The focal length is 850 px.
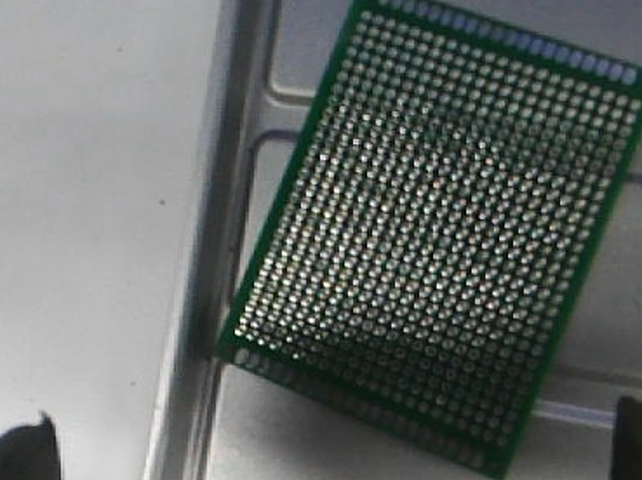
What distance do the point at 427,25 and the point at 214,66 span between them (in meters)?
0.044

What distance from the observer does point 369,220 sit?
0.166 meters

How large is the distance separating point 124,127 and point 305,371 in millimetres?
64

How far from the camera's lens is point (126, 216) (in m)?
0.178

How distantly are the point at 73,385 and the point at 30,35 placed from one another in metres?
0.075

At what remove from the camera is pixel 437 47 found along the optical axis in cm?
16.7

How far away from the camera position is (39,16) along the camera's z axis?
18.6cm

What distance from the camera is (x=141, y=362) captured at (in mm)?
175

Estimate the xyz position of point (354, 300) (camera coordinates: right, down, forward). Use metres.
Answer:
(0.006, 0.012, 0.165)

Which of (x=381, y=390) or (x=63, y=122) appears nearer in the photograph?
(x=381, y=390)

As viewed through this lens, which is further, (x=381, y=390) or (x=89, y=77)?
(x=89, y=77)

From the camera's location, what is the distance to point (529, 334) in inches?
6.22

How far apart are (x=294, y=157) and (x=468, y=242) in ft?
0.124

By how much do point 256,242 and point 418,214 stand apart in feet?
0.107

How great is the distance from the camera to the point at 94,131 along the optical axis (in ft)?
0.595

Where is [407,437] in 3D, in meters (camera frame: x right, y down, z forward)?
(0.016, 0.037, 0.160)

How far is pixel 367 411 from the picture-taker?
16.2 centimetres

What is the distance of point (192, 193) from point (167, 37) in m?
0.034

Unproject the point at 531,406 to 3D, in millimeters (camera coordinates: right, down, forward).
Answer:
(38, 30, 156)

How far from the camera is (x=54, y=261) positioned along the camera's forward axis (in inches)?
7.09

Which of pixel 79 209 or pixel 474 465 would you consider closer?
pixel 474 465
